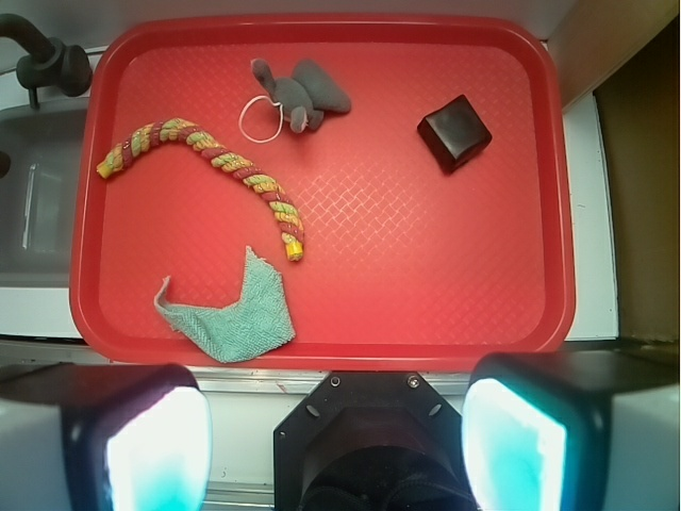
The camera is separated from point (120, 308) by 11.7 in.
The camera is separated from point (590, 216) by 11.7 in.
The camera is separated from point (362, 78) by 12.3 in.
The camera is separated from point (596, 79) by 10.1 in.
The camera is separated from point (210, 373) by 11.4 in.
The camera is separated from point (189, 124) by 11.7 in.
